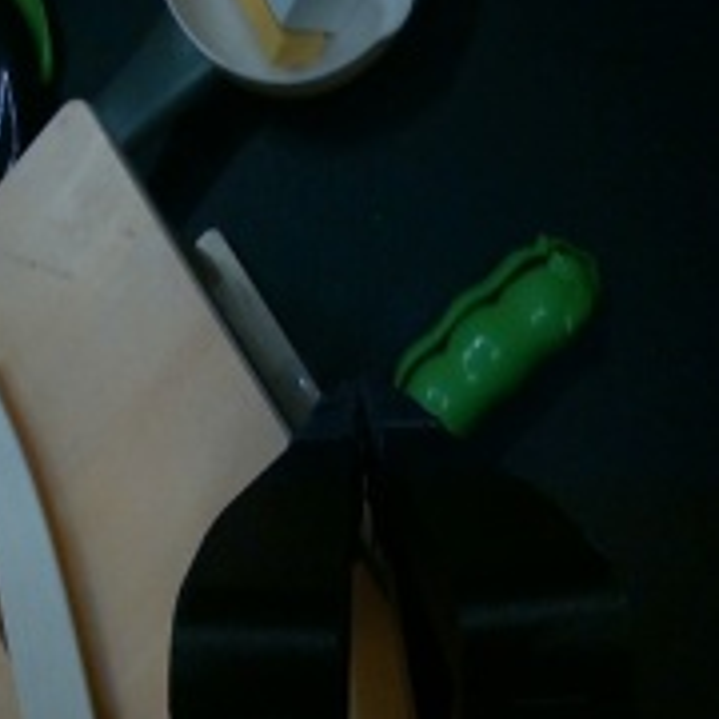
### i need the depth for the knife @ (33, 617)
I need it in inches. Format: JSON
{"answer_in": 5.2}

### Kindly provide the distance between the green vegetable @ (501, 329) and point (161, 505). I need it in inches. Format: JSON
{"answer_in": 4.6}

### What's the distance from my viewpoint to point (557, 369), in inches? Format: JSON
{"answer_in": 9.0}

